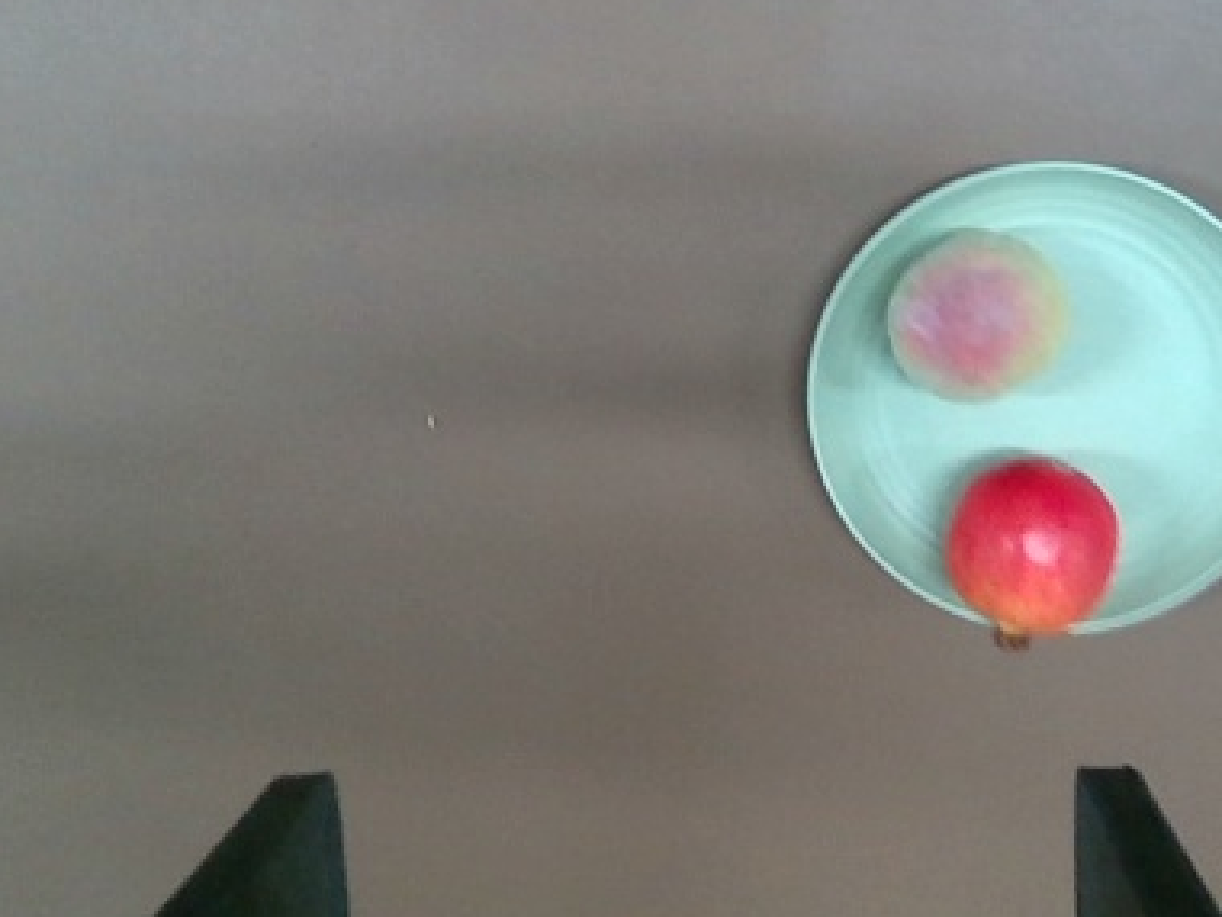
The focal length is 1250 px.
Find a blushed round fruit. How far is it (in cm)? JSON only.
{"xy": [982, 313], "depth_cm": 52.7}
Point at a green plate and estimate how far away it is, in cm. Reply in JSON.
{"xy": [1175, 394], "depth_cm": 58.0}
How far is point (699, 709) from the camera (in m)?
0.661
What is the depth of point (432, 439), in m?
0.654
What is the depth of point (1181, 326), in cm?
57.3
